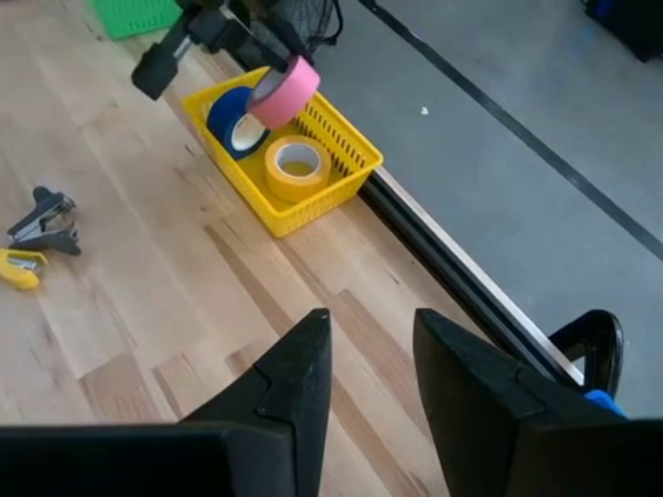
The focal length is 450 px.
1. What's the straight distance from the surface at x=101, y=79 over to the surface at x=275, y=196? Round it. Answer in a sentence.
From the surface at x=101, y=79 to the surface at x=275, y=196 it is 0.24 m.
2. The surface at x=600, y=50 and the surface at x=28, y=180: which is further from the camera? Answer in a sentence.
Of the surface at x=600, y=50 and the surface at x=28, y=180, the one sitting further away is the surface at x=600, y=50.
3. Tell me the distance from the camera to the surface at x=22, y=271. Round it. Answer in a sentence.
In camera coordinates, the surface at x=22, y=271 has a depth of 0.33 m.
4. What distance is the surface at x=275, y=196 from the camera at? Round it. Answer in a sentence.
The distance from the camera to the surface at x=275, y=196 is 0.41 m.
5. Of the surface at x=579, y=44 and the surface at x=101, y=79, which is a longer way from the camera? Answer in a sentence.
Given the surface at x=579, y=44 and the surface at x=101, y=79, the farther one from the lens is the surface at x=579, y=44.
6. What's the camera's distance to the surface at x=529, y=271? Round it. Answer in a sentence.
The estimated depth of the surface at x=529, y=271 from the camera is 1.48 m.
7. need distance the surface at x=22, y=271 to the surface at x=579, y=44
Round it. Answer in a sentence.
The estimated distance from the surface at x=579, y=44 to the surface at x=22, y=271 is 2.68 m.
